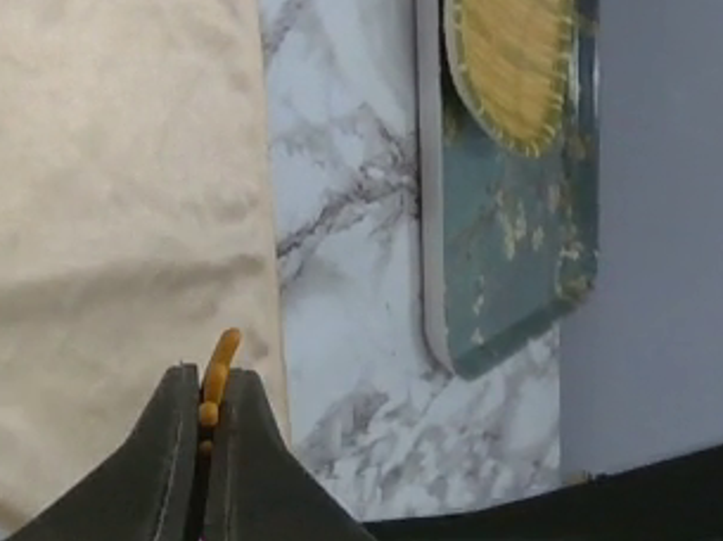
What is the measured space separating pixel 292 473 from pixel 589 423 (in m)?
0.78

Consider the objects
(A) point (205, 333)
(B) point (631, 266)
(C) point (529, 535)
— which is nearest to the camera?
(C) point (529, 535)

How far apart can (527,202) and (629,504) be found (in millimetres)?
510

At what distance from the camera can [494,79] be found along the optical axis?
0.56 metres

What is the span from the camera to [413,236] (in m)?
0.55

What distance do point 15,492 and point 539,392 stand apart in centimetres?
52.1

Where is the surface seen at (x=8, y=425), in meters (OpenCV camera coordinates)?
(-0.117, 0.052, 0.297)

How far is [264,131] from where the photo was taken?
417mm

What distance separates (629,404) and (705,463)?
654 mm

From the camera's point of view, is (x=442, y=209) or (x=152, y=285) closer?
(x=152, y=285)

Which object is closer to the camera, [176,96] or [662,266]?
[176,96]

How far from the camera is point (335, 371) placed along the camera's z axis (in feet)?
1.58

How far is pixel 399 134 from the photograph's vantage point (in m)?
0.53

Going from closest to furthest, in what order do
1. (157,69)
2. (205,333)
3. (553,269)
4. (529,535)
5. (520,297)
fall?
(529,535) < (157,69) < (205,333) < (520,297) < (553,269)

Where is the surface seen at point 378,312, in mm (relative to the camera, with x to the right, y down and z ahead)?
(8, 23, 519)

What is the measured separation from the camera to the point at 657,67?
771 millimetres

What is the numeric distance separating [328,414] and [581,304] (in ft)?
1.26

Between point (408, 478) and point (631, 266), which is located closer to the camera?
point (408, 478)

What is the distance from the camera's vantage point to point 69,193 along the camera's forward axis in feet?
1.04

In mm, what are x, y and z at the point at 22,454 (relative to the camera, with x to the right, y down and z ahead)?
(-114, 62, 301)

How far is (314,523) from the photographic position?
3.34 inches

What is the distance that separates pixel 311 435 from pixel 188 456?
36.9cm

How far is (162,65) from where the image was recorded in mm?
355
